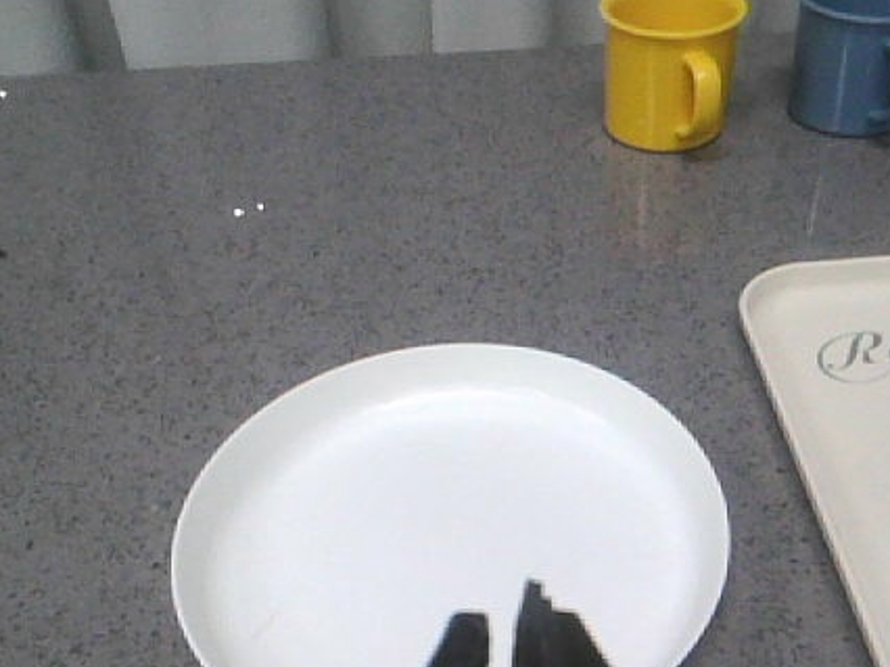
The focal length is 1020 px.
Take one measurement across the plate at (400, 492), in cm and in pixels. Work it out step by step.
Real span: about 18.3 cm
Edge pixels: (174, 593), (717, 482)
Apparent span = sqrt((717 - 174)^2 + (593 - 482)^2) = 554 px
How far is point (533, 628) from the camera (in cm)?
11.6
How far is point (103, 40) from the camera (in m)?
0.651
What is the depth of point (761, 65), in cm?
63.4
